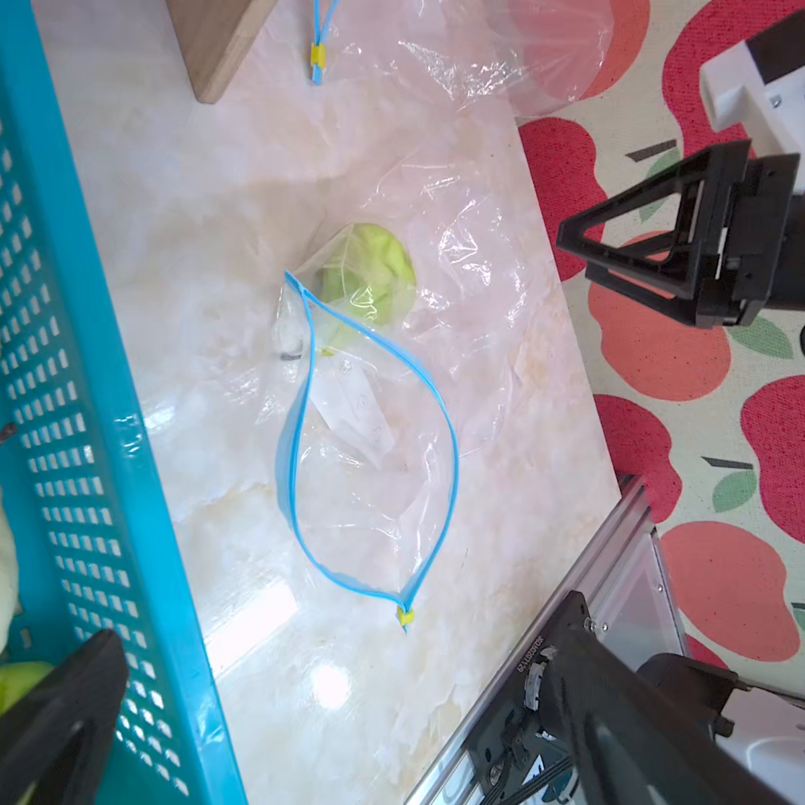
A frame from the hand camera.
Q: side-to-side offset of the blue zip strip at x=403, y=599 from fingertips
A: From here, 4.6 centimeters to the right.
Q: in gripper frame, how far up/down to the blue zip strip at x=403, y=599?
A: Shift 19.7 centimeters down.
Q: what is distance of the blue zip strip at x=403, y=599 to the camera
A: I'd estimate 34.3 centimeters.
